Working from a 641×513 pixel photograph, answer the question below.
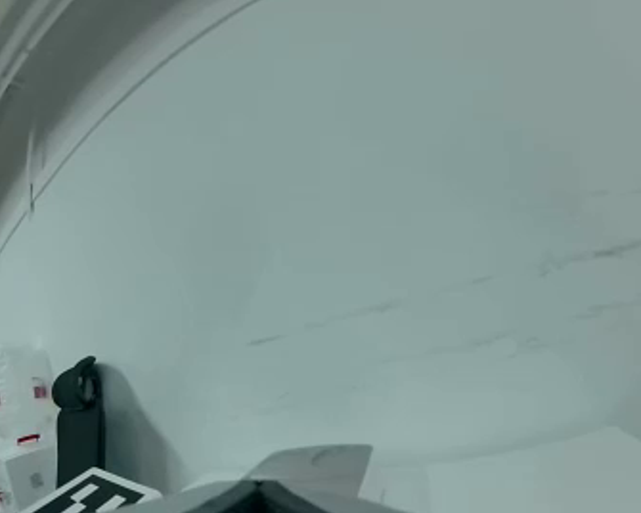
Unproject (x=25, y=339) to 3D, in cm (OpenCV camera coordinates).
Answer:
(-152.0, 33.8, 98.8)

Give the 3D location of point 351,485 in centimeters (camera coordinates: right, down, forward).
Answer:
(5.2, 28.2, 29.5)

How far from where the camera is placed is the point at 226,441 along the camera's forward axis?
58.1 centimetres

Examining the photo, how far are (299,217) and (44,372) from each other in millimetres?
1318

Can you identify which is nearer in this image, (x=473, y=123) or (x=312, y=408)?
(x=312, y=408)

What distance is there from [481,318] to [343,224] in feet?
1.05

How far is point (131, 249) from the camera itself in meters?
0.81

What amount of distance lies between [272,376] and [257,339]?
90 millimetres

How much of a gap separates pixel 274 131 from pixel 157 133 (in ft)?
1.48

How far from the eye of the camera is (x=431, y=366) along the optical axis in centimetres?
51.0

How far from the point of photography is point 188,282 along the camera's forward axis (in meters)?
0.71

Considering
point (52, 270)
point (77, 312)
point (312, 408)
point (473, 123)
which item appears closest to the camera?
point (312, 408)

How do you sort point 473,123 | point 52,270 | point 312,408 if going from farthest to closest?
point 52,270 > point 473,123 > point 312,408

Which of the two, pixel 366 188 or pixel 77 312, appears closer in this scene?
pixel 366 188

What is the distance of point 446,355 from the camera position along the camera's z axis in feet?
1.67

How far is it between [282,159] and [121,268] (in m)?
0.61

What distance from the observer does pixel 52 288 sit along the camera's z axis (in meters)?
0.95

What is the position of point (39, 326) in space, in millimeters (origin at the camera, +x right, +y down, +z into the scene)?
(-1321, 251, 951)

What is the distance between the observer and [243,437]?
571 millimetres

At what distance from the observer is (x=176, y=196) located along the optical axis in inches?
30.86

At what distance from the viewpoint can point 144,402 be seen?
0.68 m

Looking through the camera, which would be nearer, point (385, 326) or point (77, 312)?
point (385, 326)

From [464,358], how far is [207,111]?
0.91 metres
